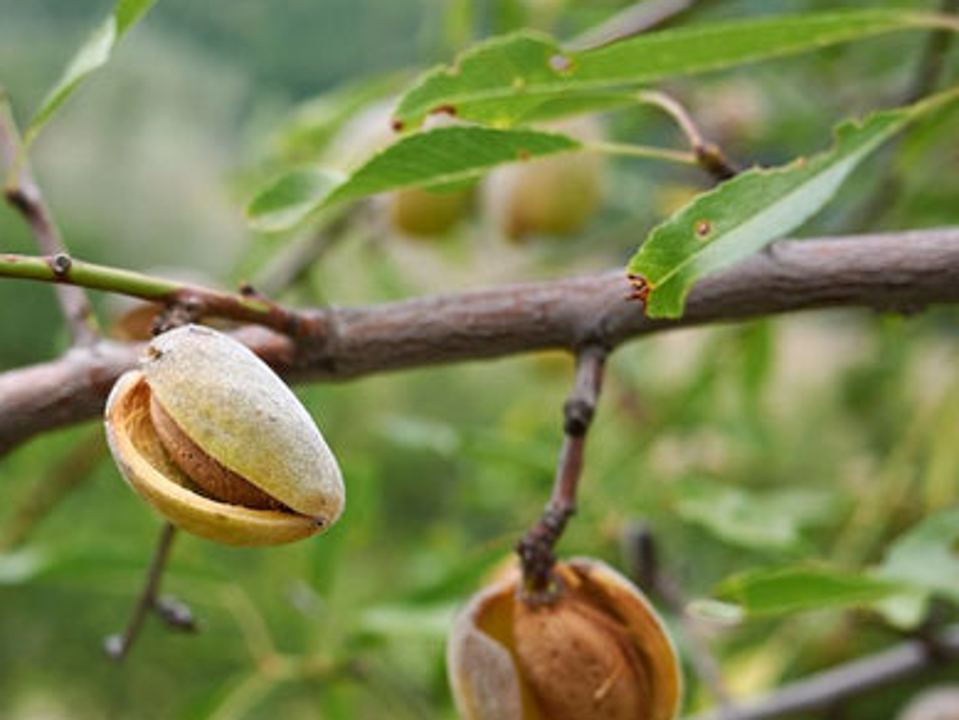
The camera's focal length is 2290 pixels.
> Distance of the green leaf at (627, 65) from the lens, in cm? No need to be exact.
36 centimetres.
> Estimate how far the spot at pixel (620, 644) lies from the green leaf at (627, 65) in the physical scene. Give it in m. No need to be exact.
0.09 metres.
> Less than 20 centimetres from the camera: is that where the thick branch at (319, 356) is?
No.
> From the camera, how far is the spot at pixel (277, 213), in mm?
358 millimetres.
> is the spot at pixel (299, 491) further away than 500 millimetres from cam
No.
